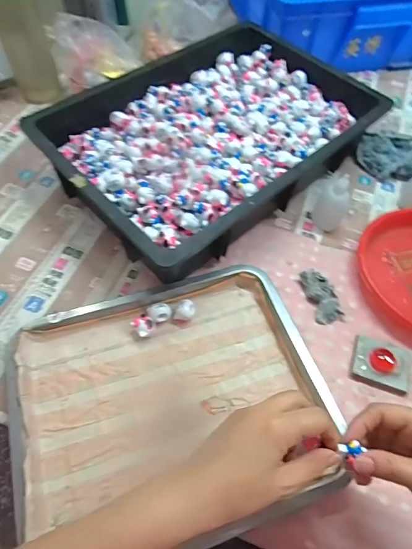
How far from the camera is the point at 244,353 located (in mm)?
438

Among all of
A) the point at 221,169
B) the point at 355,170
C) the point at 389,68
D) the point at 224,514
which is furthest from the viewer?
the point at 389,68

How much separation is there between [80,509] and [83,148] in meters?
0.438

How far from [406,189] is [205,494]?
0.526 m

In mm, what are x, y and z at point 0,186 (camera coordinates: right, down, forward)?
(-297, -128, 550)

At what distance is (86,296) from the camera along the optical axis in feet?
1.558

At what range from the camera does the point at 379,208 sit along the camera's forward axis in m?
0.561

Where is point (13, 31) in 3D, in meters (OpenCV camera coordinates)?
(-0.275, -0.349, 0.545)

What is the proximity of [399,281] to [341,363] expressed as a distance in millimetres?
141

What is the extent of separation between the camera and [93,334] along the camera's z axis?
0.442 m

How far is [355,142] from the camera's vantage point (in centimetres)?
58.1

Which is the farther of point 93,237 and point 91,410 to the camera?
point 93,237

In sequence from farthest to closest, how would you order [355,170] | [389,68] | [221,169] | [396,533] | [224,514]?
1. [389,68]
2. [355,170]
3. [221,169]
4. [396,533]
5. [224,514]

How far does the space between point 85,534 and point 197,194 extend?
0.360 metres

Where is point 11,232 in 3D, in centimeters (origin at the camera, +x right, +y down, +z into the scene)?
(-26.4, -5.7, 51.5)

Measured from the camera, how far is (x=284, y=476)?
0.271 m

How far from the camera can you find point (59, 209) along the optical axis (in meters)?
0.543

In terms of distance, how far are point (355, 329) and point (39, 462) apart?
0.370 metres

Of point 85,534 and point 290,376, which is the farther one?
point 290,376

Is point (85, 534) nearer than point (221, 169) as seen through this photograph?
Yes

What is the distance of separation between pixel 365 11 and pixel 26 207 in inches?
24.94

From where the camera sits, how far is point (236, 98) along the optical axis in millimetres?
594

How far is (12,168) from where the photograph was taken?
0.566 metres
